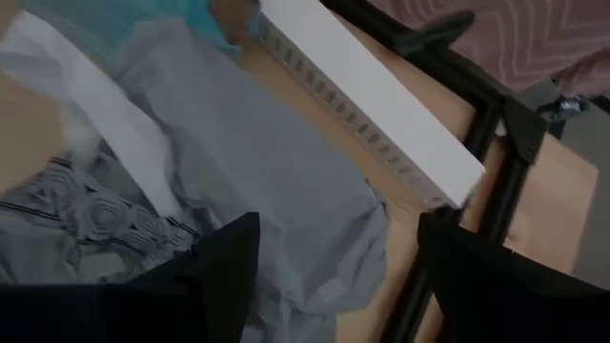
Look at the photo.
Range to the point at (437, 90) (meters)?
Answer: Somewhere near 0.360 m.
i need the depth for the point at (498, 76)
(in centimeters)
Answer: 104.7 cm from the camera.
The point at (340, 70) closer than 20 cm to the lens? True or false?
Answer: false
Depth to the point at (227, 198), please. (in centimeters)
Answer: I'd say 15.5 cm.
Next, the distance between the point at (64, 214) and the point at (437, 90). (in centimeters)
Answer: Looks like 36.1 cm.
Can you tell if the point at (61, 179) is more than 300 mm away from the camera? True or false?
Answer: false
